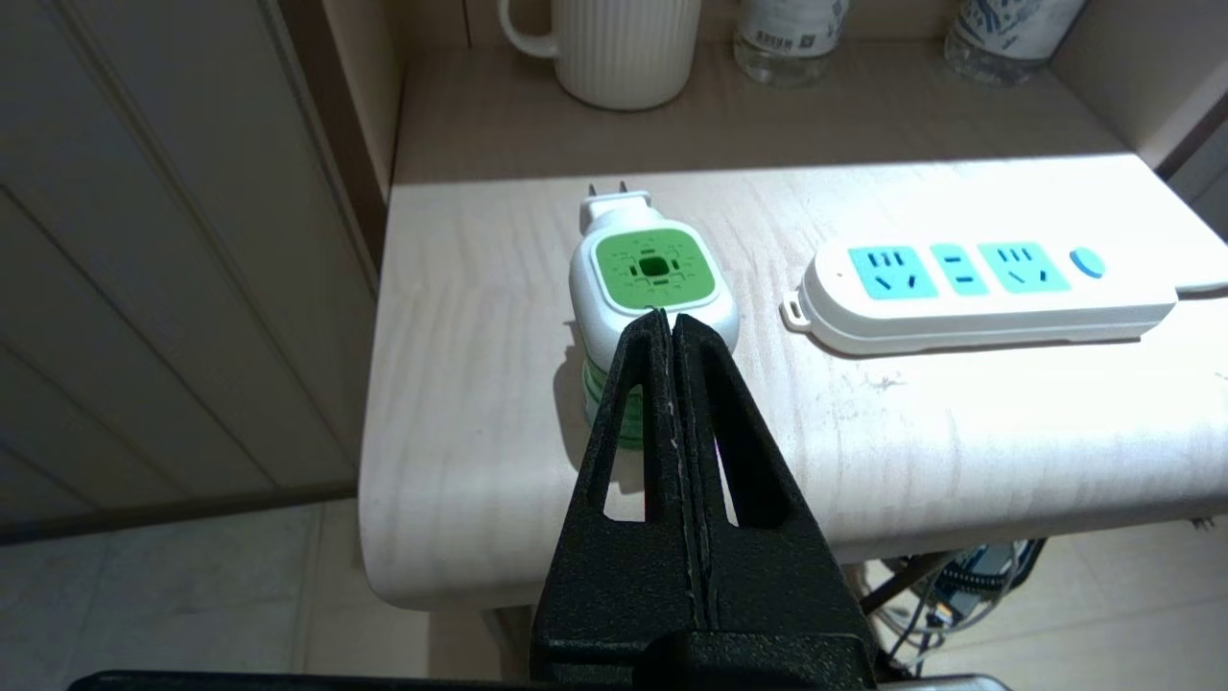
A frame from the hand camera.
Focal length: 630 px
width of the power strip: 5 centimetres
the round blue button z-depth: 29 centimetres
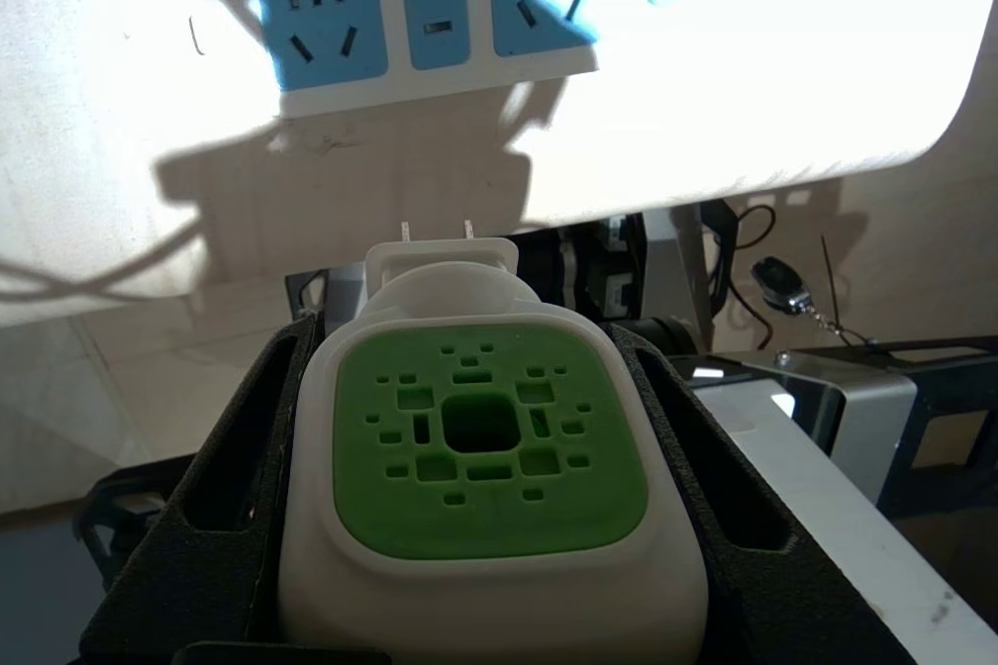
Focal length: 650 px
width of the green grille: 4 centimetres
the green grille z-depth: 8 centimetres
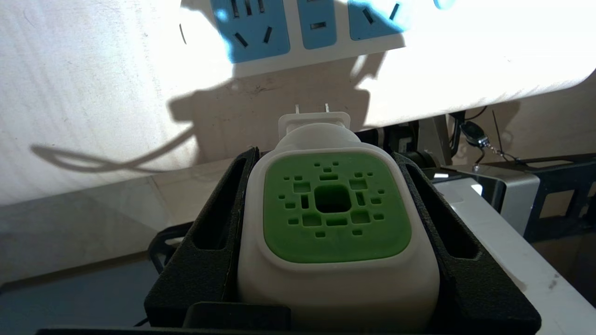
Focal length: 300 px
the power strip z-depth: 16 centimetres
